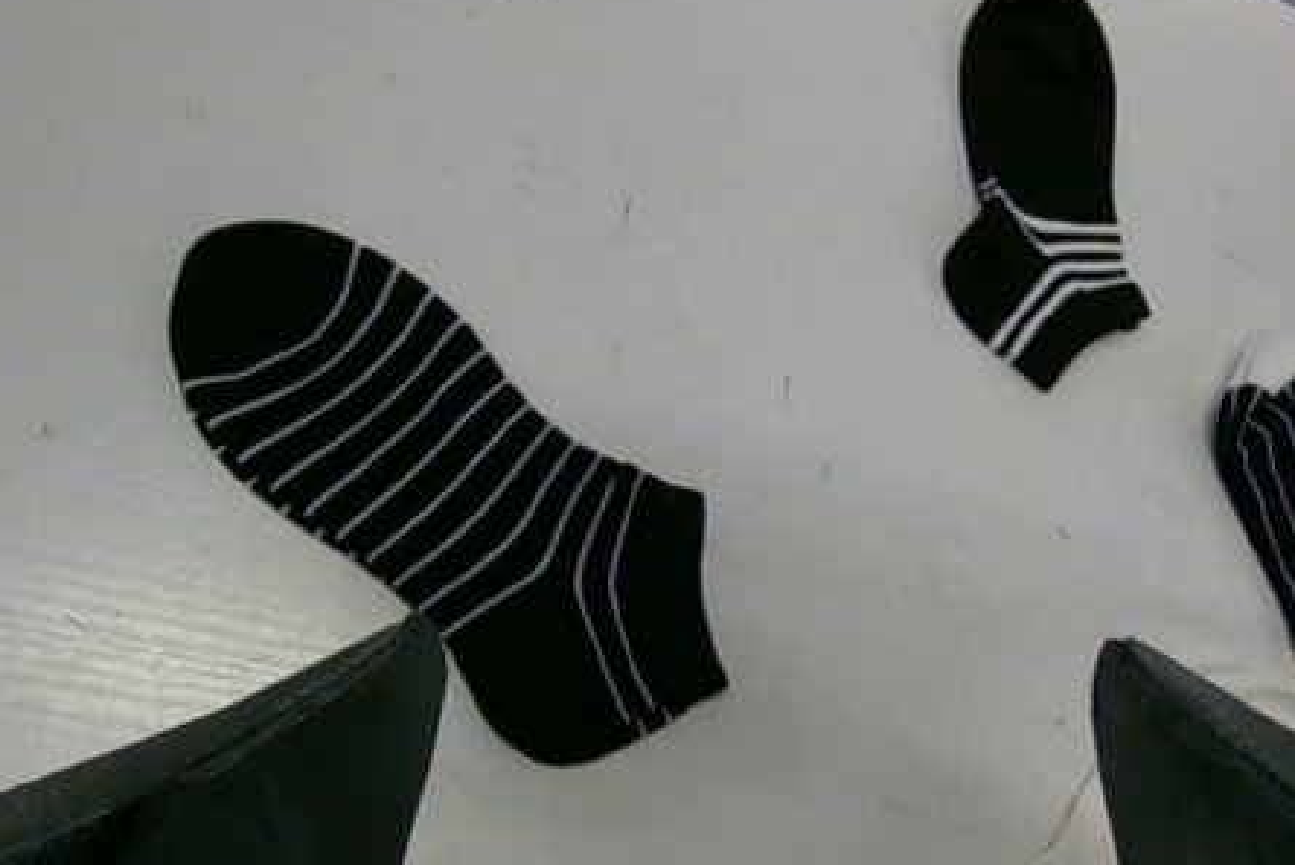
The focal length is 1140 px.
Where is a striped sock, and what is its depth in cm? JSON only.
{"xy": [339, 385], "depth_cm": 35.3}
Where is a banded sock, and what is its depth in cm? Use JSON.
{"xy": [1037, 281], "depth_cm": 47.7}
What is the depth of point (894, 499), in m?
0.429
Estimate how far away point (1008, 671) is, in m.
0.428
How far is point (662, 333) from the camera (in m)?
0.410
